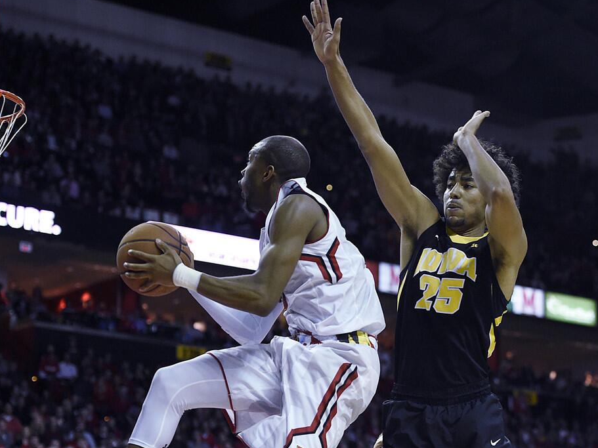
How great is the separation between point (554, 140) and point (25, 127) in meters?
18.6

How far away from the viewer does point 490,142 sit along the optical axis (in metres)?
4.49

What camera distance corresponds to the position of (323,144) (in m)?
23.9

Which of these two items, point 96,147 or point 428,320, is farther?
point 96,147

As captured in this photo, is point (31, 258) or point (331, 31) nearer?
point (331, 31)

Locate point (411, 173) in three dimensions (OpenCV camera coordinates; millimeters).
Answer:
(2899, -1305, 24390)

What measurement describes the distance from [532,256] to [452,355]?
21047 millimetres

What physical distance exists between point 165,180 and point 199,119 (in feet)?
10.4

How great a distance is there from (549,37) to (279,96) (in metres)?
7.44

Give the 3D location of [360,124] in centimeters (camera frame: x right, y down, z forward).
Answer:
(28, -45, 423)

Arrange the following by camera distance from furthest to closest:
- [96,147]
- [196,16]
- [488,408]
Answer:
[196,16] → [96,147] → [488,408]

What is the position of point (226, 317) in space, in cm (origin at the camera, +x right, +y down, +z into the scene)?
(-34, 44, 444)

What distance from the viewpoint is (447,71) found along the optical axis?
91.7 ft

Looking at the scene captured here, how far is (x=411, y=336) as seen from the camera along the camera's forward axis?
4012mm

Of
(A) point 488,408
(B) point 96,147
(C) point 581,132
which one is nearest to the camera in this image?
(A) point 488,408

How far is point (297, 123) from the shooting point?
2398 centimetres

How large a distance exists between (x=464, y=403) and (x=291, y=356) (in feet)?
2.52

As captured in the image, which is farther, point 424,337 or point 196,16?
point 196,16

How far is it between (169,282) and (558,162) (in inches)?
1024

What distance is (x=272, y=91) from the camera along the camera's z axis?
82.1ft

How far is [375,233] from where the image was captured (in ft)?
70.9

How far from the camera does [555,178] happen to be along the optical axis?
2781 centimetres

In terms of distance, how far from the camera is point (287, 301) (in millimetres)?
4242
